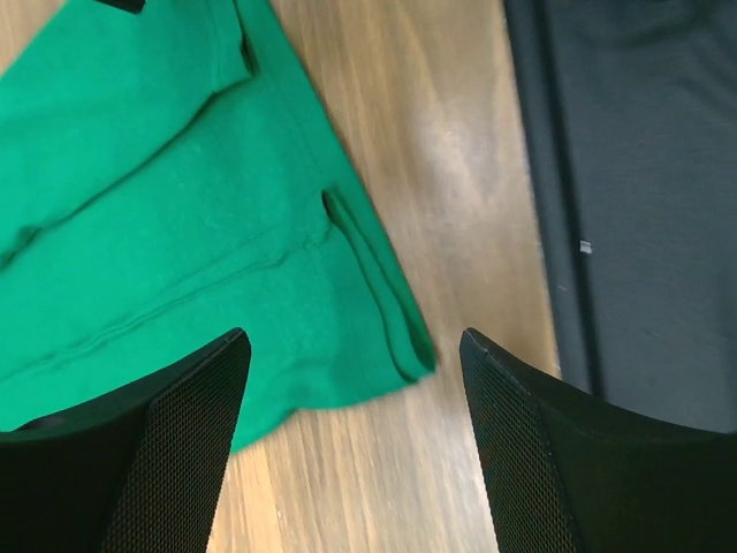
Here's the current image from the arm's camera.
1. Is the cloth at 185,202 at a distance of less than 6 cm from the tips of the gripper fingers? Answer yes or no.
No
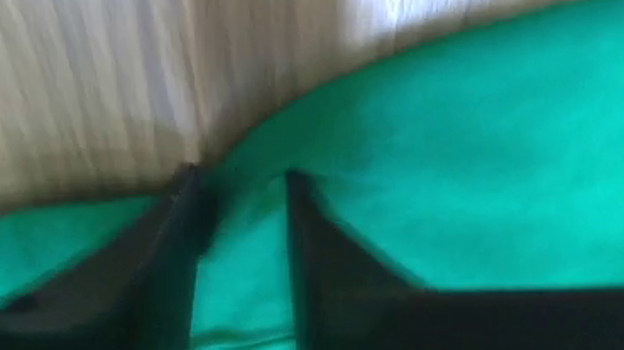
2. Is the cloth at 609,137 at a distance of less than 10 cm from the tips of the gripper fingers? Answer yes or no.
Yes
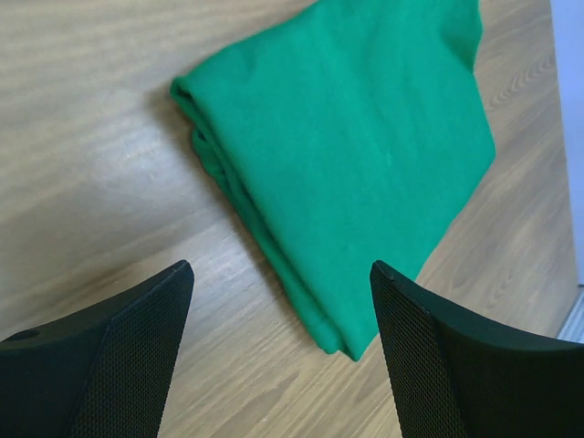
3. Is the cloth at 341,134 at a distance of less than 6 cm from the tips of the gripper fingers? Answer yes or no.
No
